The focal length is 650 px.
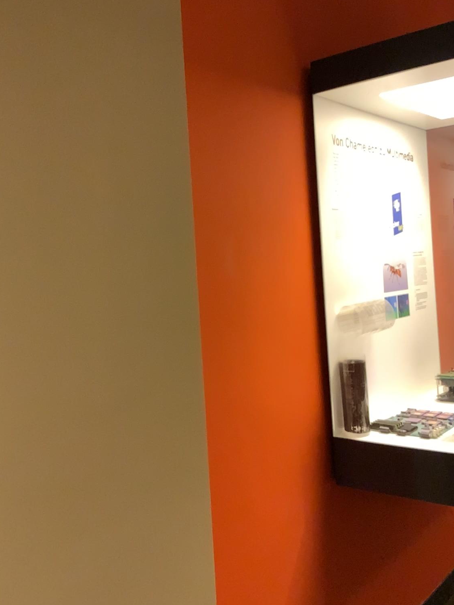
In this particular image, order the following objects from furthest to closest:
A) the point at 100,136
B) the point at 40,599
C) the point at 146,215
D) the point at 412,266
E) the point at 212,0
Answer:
1. the point at 412,266
2. the point at 212,0
3. the point at 146,215
4. the point at 100,136
5. the point at 40,599

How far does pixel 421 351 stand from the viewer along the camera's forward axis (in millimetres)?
2641

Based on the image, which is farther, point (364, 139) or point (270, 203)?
point (364, 139)

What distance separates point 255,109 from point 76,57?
2.45 ft

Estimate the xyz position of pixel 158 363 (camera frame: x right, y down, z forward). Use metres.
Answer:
(-0.14, 0.13, 1.36)

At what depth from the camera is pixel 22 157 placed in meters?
1.10

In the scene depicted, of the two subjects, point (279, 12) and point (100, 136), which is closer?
point (100, 136)

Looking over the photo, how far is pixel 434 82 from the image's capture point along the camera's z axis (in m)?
1.96

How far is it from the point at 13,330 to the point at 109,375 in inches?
9.1

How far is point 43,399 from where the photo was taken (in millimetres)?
1134

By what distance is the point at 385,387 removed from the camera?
93.7 inches

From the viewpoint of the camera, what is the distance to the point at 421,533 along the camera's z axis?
2.68 m

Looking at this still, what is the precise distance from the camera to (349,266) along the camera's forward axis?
7.15 feet

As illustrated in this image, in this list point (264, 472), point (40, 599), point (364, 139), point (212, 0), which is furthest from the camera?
point (364, 139)

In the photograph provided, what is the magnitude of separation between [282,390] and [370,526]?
2.45 feet

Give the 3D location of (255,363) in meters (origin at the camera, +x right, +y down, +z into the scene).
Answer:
(0.08, 0.17, 1.81)

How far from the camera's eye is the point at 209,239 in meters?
1.68

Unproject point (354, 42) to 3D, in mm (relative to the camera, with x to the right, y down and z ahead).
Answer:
(469, -950, 2320)

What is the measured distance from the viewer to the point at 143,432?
4.34 ft

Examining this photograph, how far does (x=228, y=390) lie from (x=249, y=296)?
0.87ft

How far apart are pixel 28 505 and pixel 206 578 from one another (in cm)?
53

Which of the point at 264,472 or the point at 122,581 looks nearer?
the point at 122,581

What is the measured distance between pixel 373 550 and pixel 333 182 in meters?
1.30
